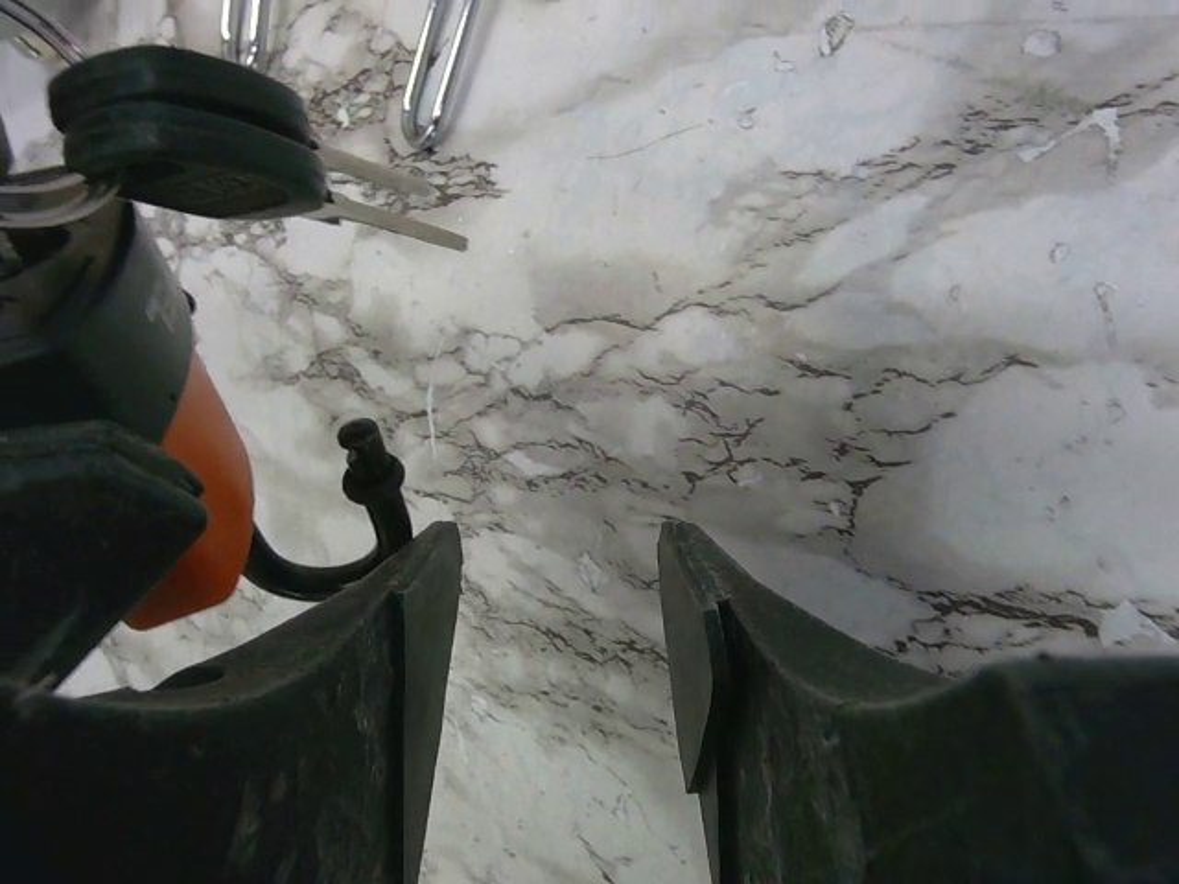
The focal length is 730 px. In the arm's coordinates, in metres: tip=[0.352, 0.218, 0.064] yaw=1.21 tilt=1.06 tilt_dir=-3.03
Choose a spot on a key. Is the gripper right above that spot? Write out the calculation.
Key: at (174, 157)
Spot straight below the gripper: (559, 534)
Error right in the image ≈ 0.026 m (measured parallel to the ground, though from here the point appears left of the landing spot)
Error up in the image ≈ 0.043 m
Image right, in the arm's axes = (cos(yaw), sin(yaw)) = (cos(1.21), sin(1.21)) = (0.353, 0.936)
Image up, in the arm's axes = (-sin(yaw), cos(yaw)) = (-0.936, 0.353)
Move = error right × image right + error up × image up = 0.026 × (0.353, 0.936) + 0.043 × (-0.936, 0.353) = (-0.031, 0.040) m
Goal = tip + move = (0.352, 0.218) + (-0.031, 0.040) = (0.321, 0.258) m
Distance to move = √((-0.031)² + 0.040²) = 0.051 m
Lined up (within 0.02 m)? 0.051 ≥ 0.02, so no
